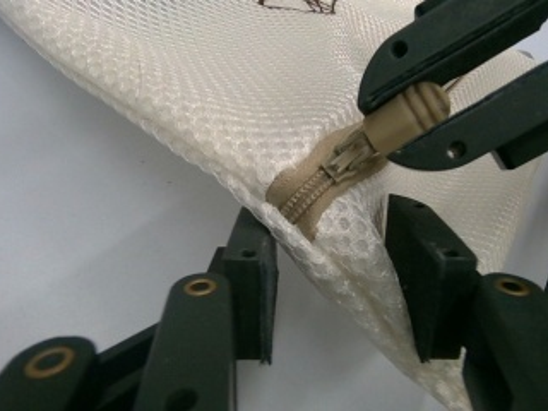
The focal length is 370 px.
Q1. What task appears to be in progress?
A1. Operating the zipper on a mesh bag.

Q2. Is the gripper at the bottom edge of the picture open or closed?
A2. The gripper is open, with a wide gap between its two jaws.

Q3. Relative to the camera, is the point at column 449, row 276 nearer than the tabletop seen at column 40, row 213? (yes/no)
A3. Yes

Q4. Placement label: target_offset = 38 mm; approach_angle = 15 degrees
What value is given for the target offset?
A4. The target offset is given as 38 mm.

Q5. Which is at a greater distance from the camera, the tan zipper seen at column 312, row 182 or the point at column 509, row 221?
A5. As for the tan zipper seen at column 312, row 182 and the point at column 509, row 221, the farther away is the point at column 509, row 221.

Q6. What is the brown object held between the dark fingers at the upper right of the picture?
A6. It is the pull tab of a zipper.

